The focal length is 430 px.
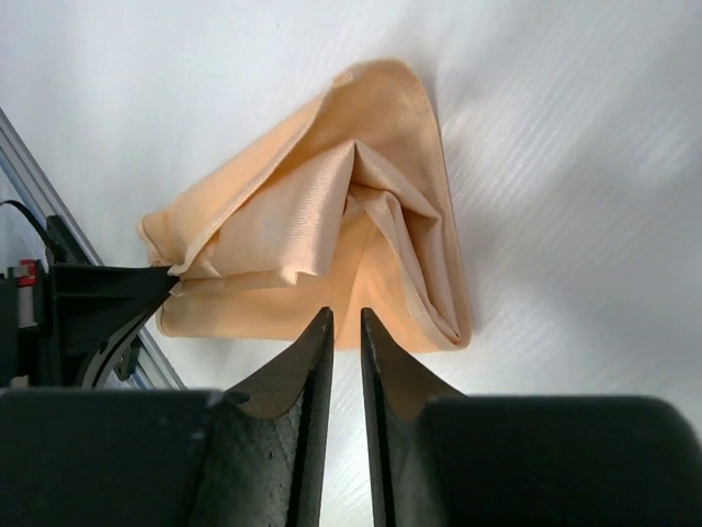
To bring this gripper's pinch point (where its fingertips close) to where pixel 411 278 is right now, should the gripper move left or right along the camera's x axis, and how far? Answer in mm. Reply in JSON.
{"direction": "right", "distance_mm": 26}

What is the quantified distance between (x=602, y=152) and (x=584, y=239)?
0.096 feet

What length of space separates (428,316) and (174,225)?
203 mm

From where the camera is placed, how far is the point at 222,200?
24.9 cm

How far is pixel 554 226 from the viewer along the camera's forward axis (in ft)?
0.495

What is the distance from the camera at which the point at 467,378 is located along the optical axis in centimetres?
18.8

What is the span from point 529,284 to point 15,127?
585 mm

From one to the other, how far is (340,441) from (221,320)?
0.111 metres

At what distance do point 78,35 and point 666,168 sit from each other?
414mm

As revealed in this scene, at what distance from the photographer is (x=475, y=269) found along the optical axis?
0.174 m

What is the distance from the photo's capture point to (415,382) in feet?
0.268

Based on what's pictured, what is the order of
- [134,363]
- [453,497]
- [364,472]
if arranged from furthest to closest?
1. [134,363]
2. [364,472]
3. [453,497]

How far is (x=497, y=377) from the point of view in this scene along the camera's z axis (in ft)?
0.586

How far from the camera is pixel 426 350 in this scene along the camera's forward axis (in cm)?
19.5

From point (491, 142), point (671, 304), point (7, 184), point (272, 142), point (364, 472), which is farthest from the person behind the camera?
point (7, 184)

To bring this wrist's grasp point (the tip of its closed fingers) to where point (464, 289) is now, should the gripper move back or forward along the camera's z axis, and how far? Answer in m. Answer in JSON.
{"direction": "forward", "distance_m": 0.027}

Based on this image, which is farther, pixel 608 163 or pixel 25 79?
pixel 25 79

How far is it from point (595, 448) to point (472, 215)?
0.145 metres

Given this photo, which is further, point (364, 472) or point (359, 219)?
point (364, 472)

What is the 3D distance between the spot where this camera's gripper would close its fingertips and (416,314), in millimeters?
40

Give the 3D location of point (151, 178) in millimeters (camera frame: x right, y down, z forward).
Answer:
(-151, -64, 321)

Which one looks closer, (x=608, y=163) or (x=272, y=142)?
(x=608, y=163)

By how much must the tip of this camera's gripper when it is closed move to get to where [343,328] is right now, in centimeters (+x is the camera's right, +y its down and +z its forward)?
(-0.2, 1.6, 7.4)

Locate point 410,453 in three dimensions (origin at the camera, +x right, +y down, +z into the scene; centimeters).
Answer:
(0.7, 2.1, 4.8)

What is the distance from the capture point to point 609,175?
0.137 metres

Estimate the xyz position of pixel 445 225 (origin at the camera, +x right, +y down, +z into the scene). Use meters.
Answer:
(0.038, -0.015, 0.175)

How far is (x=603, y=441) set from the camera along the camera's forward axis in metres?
0.031
